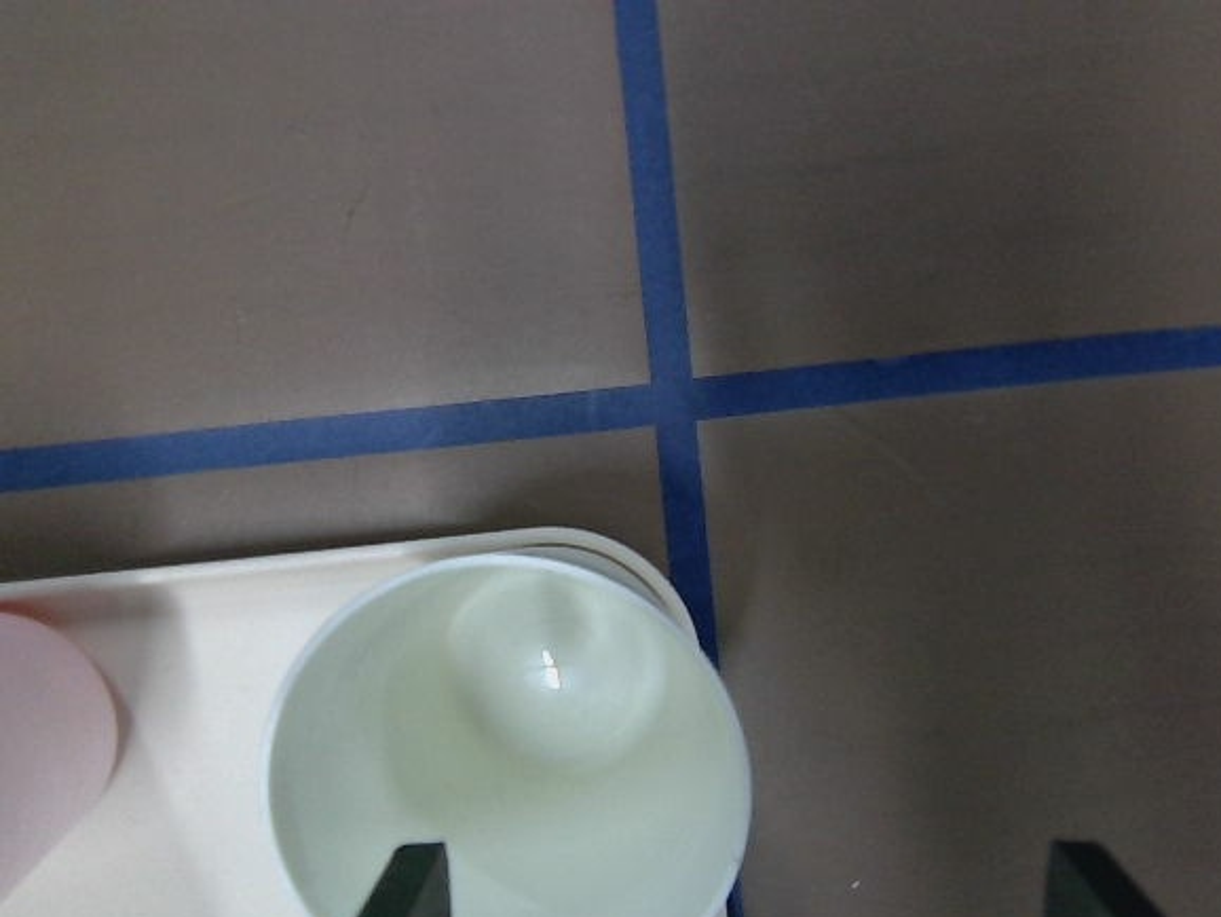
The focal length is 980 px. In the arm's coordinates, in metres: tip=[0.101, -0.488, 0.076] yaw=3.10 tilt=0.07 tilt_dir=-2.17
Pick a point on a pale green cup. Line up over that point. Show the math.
Pale green cup: pixel (510, 784)
Going straight down, the gripper lands at: (757, 862)
Error right in the image ≈ -0.052 m
Error up in the image ≈ -0.011 m, ignoring height (the point only appears above the landing spot because of the viewpoint)
Image right, in the arm's axes = (cos(yaw), sin(yaw)) = (cos(3.10), sin(3.10)) = (-0.999, 0.042)
Image up, in the arm's axes = (-sin(yaw), cos(yaw)) = (-0.042, -0.999)
Move = error right × image right + error up × image up = -0.052 × (-0.999, 0.042) + (-0.011) × (-0.042, -0.999) = (0.052, 0.009) m
Target = tip + move = (0.101, -0.488) + (0.052, 0.009) = (0.153, -0.479) m
Distance to move = √(0.052² + 0.009²) = 0.053 m
Lined up before the move (within 0.02 m)? 0.053 ≥ 0.02, so no
